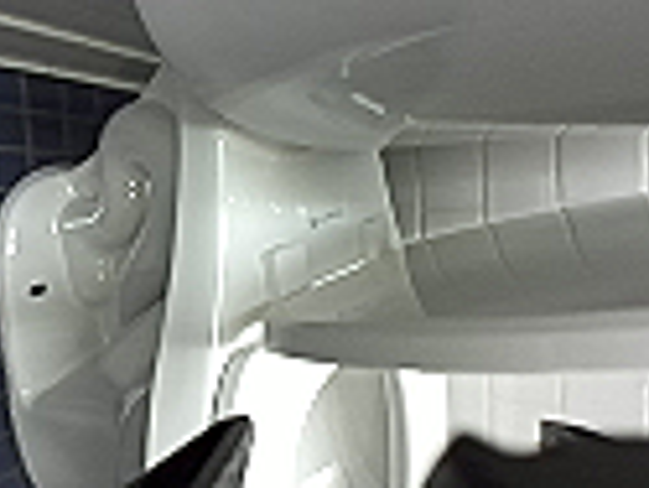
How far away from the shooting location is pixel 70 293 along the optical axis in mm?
618

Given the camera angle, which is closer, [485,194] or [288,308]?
[288,308]

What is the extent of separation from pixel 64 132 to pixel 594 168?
2.243ft

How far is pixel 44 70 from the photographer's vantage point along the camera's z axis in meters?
0.63

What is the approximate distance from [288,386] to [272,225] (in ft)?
0.40

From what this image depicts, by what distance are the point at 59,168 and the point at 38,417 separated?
13.00 inches

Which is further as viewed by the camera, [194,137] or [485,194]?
[485,194]

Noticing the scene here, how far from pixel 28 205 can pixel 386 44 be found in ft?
1.83

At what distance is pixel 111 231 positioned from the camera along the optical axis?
57.7cm

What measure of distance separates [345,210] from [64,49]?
1.513 feet

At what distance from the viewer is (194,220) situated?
32.0 centimetres

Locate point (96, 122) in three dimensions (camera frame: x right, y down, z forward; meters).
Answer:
(-0.343, -0.183, 0.687)

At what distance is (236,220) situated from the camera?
326 mm

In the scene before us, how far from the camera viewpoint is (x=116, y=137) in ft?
1.69

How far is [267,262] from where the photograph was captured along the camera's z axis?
1.136ft

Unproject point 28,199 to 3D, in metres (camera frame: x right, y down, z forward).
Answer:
(-0.385, -0.057, 0.588)

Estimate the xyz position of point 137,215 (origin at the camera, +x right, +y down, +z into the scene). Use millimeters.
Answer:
(-223, -34, 546)

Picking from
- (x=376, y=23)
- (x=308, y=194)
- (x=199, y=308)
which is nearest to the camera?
(x=376, y=23)

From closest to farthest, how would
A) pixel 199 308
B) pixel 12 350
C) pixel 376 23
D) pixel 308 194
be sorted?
1. pixel 376 23
2. pixel 199 308
3. pixel 308 194
4. pixel 12 350

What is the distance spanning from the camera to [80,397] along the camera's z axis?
1.746ft

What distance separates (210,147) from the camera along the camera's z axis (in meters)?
0.32

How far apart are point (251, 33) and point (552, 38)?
0.443 feet
